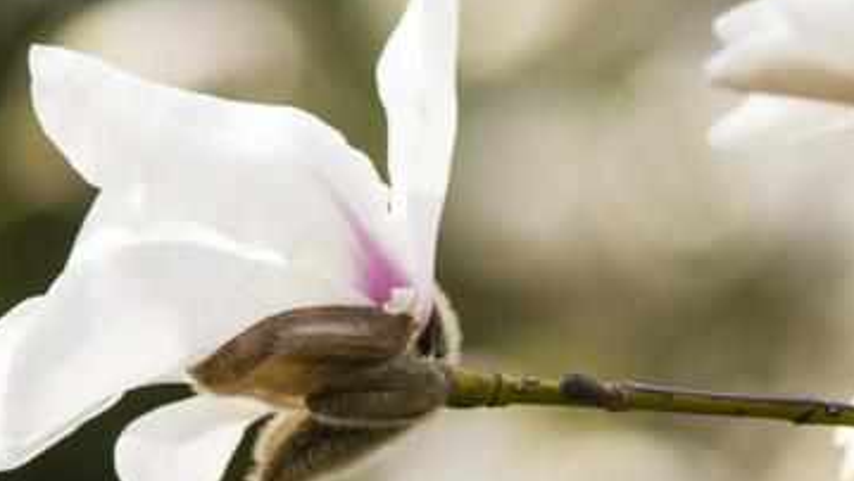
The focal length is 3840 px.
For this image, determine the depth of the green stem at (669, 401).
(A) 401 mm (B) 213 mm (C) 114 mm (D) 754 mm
(A) 401 mm
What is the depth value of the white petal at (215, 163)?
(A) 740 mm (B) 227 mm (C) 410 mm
(C) 410 mm
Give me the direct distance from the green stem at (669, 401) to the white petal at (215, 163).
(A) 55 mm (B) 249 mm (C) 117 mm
(A) 55 mm
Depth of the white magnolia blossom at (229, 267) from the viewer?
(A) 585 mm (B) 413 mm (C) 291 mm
(B) 413 mm
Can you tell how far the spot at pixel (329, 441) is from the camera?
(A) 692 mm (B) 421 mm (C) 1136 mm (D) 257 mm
(B) 421 mm
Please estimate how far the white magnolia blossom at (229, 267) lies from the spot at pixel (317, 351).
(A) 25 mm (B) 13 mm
(B) 13 mm
